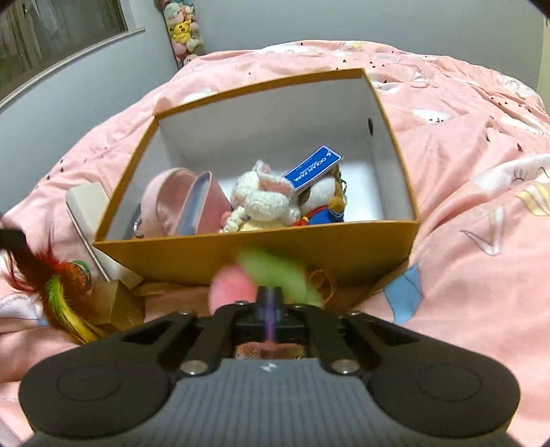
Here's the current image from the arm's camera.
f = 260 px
**Which is farther out, point (359,161) or point (389,27)?**
Point (389,27).

**nearer the camera? point (401,27) or point (207,22)**
Point (401,27).

**Distance of point (215,140) relative to point (389,27)?**
~182.0 cm.

**Looking at this photo, what's the depth of point (97,115)?**
~109.3 cm.

**What distance separates point (215,140) from the camera?**
~34.9 cm.

**the depth at point (177,196)?**
~21.5 cm.

**What is the direct line distance between point (177,196) and point (401,27)?**
~198.2 cm.

